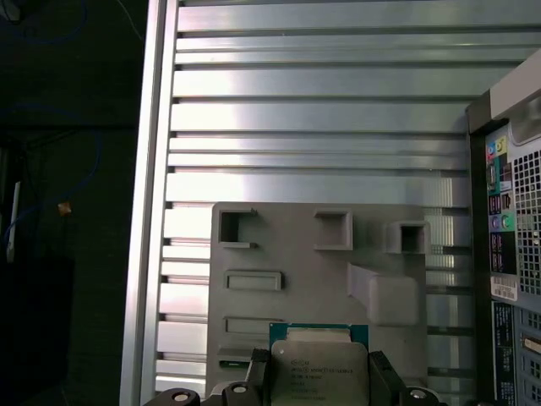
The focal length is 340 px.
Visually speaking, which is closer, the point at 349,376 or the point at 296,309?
the point at 349,376

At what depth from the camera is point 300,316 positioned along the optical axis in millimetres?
334

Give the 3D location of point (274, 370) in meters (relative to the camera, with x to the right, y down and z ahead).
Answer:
(0.001, 0.065, 0.133)

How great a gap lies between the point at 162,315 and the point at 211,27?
0.326 meters

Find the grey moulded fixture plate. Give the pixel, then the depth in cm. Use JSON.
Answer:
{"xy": [297, 245], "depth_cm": 34.2}

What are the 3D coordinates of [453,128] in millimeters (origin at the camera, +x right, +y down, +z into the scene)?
(191, -82, 346)

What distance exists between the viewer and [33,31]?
4.392ft

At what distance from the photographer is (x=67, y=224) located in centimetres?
123.9

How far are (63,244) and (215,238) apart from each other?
44.77 inches

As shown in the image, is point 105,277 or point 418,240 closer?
point 418,240

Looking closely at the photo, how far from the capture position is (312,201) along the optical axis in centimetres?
35.0

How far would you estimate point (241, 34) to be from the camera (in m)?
0.376

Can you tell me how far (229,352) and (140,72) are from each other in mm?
1248

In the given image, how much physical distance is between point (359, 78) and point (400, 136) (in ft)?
0.252

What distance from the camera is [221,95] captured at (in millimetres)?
372

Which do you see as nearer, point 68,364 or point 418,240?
point 418,240

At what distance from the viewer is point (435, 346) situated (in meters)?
0.327

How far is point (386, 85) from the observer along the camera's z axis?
0.356 metres
